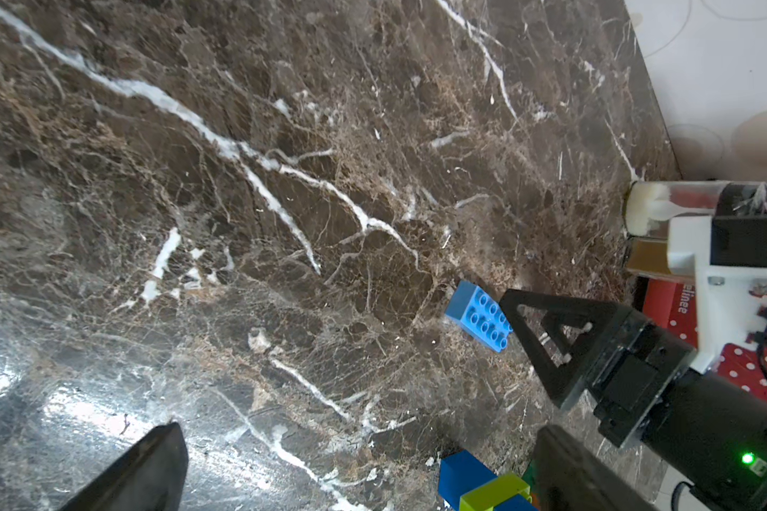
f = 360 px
The blue brick at (473, 310) lies at roughly 300 mm from the camera.
For the blue brick at (473, 310), the width is 34 mm.
By my estimate, the lime green plastic brick at (505, 487) is 300 mm from the camera.
